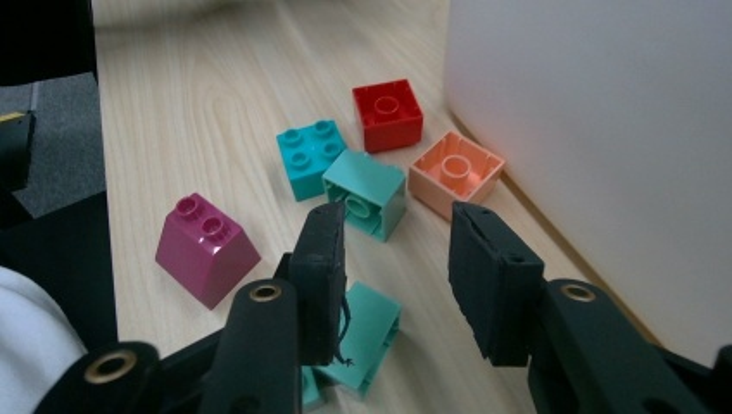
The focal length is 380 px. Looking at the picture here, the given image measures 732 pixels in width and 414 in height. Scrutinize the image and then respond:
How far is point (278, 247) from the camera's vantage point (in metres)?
0.178

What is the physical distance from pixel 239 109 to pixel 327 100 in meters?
0.055

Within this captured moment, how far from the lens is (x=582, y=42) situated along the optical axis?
0.370ft

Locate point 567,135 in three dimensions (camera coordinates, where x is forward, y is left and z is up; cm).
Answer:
(13.5, -7.3, 2.6)

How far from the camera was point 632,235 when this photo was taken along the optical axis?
0.415ft

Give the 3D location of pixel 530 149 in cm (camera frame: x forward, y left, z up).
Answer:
(15.8, -7.0, 2.4)

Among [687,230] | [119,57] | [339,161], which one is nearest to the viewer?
[687,230]

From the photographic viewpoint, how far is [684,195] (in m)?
0.104

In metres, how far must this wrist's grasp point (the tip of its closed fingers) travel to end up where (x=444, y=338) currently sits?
0.065

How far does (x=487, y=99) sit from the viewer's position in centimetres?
17.2

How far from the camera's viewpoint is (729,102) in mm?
85

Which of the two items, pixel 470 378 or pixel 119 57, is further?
pixel 119 57

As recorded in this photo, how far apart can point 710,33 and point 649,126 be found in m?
0.027

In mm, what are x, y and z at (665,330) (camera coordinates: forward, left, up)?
(131, -106, -44)

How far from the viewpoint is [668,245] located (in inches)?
4.54

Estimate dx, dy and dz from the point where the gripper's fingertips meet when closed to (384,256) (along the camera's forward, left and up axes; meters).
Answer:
(0.061, 0.000, -0.016)

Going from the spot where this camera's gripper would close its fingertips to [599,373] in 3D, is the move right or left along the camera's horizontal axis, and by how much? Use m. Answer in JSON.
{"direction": "right", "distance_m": 0.023}

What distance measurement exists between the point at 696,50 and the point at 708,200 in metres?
0.039

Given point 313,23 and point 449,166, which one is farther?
point 313,23

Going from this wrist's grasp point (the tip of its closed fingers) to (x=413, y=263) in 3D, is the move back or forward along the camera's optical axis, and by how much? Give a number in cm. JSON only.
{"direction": "forward", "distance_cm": 5.8}

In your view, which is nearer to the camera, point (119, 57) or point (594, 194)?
point (594, 194)

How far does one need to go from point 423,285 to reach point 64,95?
1487 mm

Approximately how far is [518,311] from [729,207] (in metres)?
0.070

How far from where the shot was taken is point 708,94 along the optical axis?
0.288 ft

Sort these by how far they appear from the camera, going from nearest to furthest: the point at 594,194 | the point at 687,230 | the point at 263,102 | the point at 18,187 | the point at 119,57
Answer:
the point at 687,230 → the point at 594,194 → the point at 263,102 → the point at 119,57 → the point at 18,187

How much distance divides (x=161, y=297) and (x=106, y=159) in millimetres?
101

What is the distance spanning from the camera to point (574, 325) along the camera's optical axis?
0.060m
